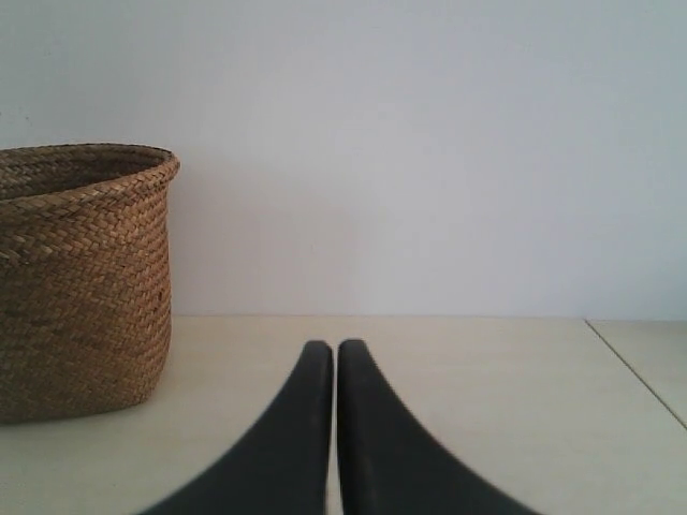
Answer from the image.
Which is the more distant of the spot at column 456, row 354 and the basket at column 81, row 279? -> The spot at column 456, row 354
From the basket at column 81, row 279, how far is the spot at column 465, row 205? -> Roughly 43.8 cm
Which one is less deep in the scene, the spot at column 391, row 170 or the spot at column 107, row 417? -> The spot at column 107, row 417
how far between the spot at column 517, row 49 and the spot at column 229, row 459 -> Roughly 61.4 cm
